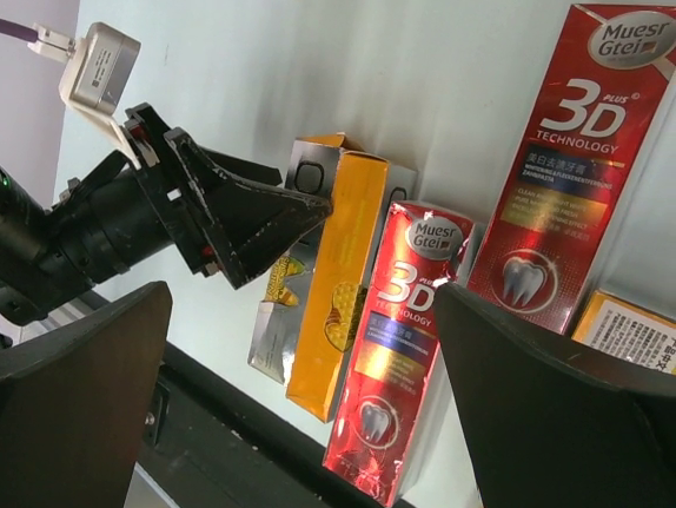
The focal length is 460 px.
how far left-right is the red toothpaste carton located at column 611, row 67 relative to the hand
Report lengths in centimetres. Round it. Tell me briefly.
Maybe 15 centimeters right.
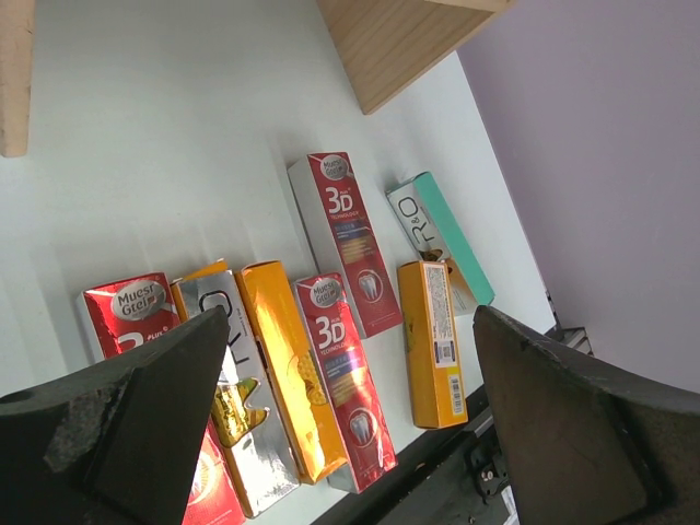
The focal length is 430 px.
how far left-right is the teal carton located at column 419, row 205 relative to the hand
Report lengths in centimetres. Round it. Tell me briefly.
Maybe 8 centimeters right.
